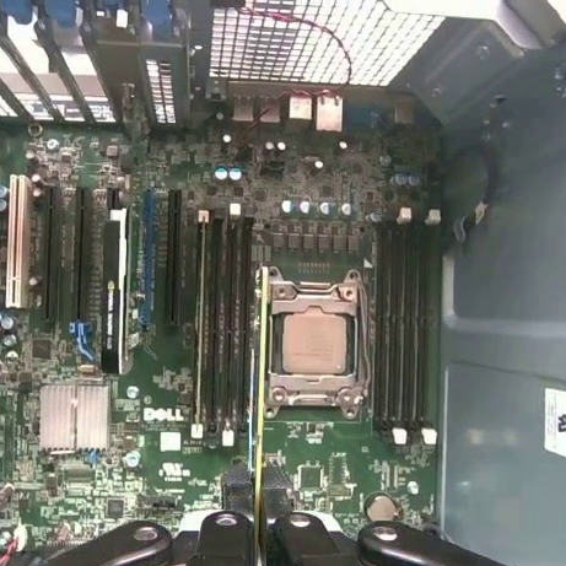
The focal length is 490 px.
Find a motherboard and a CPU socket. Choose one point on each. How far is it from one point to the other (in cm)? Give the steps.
Motherboard: at (213, 295), depth ≈ 32.9 cm
CPU socket: at (318, 367), depth ≈ 32.8 cm
Difference in the image plane ≈ 8.6 cm
Depth difference = 32.9 - 32.8 = 0.1 cm
Distance = sqrt(difference in the image plane^2 + depth difference^2) = sqrt(8.6^2 + 0.1^2) = 8.6 cm
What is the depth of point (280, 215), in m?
0.335
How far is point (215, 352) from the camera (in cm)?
32.9
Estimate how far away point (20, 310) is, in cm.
32.5
